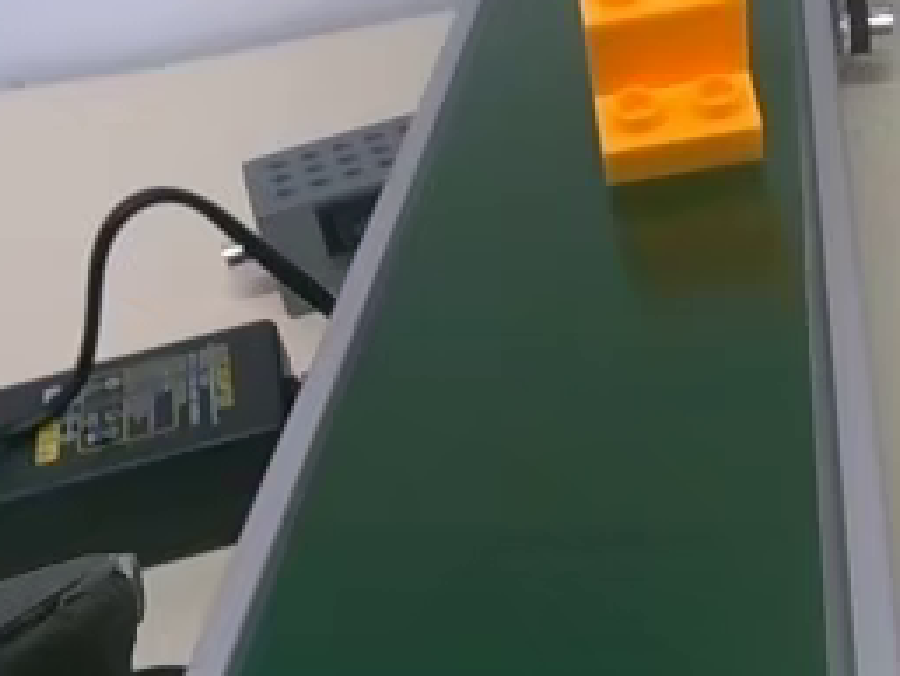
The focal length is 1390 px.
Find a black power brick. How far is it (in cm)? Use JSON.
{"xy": [155, 464], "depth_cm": 32.5}
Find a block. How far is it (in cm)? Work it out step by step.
Location: (691, 124)
Edge pixels: (599, 140), (757, 111)
Apparent span = √((757 - 599)² + (140 - 111)²) = 161 px
Real span ≈ 3.2 cm
Distance from the camera = focal length · real span / apparent span = 1390 · 3.2 / 161 = 27.6 cm
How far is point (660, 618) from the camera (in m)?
0.188
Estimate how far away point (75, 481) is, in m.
0.326
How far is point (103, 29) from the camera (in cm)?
58.7
